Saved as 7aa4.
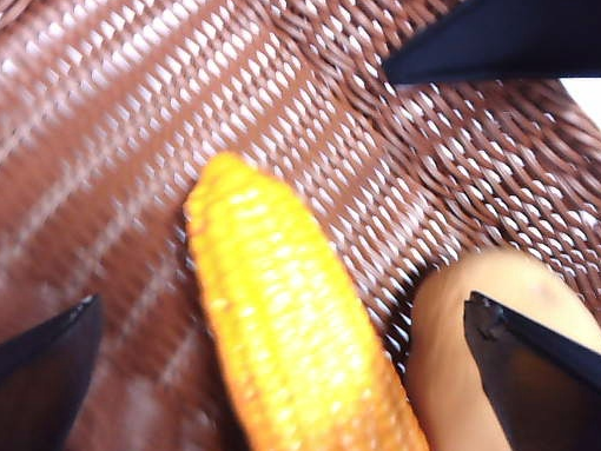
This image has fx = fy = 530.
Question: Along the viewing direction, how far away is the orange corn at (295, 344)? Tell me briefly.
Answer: The depth is 0.154 m.

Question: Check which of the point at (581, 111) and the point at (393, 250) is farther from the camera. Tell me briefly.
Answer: That's the point at (393, 250).

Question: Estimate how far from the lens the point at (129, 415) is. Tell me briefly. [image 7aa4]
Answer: The depth is 0.165 m.

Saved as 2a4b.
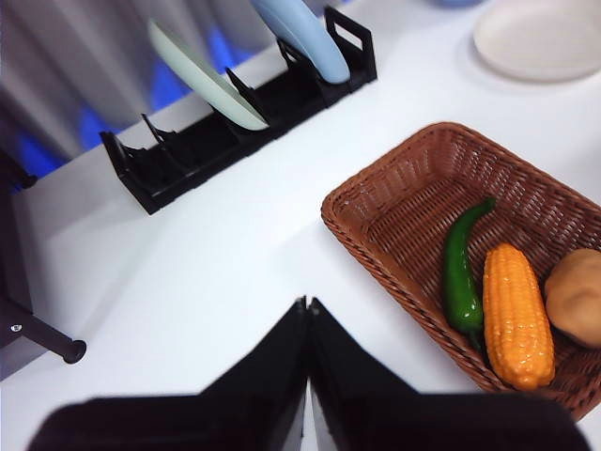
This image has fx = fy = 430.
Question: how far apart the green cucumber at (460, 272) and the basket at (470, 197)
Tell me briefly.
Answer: About 0.120 m apart.

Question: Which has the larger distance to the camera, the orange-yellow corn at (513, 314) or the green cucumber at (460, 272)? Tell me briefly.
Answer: The green cucumber.

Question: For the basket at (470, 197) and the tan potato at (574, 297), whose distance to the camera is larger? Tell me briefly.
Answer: I think the basket.

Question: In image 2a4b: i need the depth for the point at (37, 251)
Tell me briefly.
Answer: Maybe 0.632 m.

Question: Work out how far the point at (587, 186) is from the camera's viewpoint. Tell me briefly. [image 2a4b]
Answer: That's 0.477 m.

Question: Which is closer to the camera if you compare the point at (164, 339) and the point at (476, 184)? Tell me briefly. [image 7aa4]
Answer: The point at (164, 339), by the look of it.

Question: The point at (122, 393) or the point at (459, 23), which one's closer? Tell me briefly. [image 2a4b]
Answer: It's the point at (122, 393).

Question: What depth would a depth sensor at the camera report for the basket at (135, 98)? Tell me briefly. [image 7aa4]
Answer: It's roughly 0.193 m from the lens.

